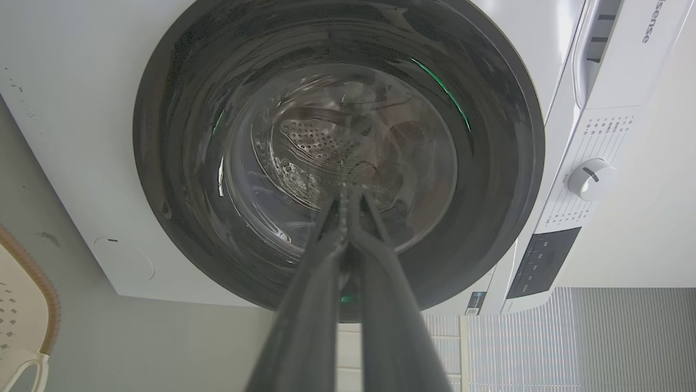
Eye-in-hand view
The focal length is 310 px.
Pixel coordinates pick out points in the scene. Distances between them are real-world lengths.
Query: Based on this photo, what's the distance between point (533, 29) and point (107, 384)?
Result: 905 millimetres
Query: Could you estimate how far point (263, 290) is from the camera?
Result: 491 millimetres
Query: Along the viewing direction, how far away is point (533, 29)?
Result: 290 millimetres
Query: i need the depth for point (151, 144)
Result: 383 millimetres
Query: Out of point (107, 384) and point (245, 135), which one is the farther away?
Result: Point (107, 384)
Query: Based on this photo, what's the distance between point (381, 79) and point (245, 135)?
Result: 200 millimetres
